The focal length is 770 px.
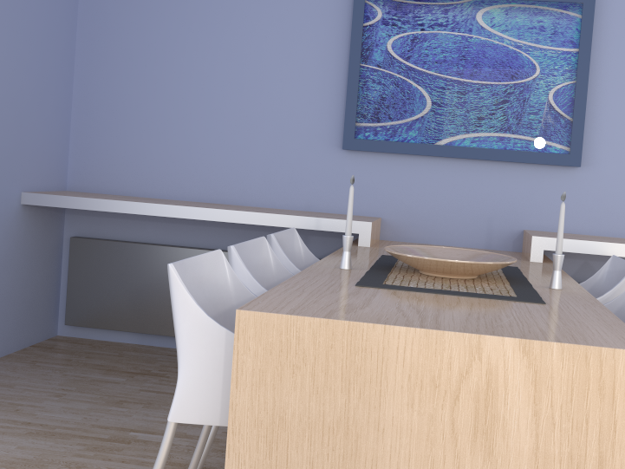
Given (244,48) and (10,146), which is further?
(244,48)

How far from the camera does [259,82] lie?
4248 millimetres

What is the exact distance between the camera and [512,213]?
13.3ft

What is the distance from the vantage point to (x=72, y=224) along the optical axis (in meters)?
4.51

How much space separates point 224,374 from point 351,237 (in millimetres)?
892

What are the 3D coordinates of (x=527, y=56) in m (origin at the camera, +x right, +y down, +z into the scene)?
(1.12, -0.92, 3.90)

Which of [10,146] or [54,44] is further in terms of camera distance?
[54,44]

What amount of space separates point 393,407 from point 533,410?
1.08 feet

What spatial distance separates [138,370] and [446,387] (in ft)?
8.03

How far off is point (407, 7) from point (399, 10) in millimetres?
49

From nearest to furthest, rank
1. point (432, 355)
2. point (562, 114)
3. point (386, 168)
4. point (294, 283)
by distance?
point (432, 355)
point (294, 283)
point (562, 114)
point (386, 168)

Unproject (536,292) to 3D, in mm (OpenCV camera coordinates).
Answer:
(749, 195, 2547)

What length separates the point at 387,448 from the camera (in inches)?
73.6

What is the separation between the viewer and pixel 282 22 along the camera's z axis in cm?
420

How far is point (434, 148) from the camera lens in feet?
13.2

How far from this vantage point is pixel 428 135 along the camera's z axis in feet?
13.2

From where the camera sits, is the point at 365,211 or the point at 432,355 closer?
the point at 432,355

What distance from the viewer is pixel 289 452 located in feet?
6.28

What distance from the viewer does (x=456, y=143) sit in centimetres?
400

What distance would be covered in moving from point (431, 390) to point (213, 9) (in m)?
3.04

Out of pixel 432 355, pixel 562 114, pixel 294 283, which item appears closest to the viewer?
pixel 432 355

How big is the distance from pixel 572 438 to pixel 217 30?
10.4 feet

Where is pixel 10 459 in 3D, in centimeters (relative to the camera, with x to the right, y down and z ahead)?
(-103, 77, 274)
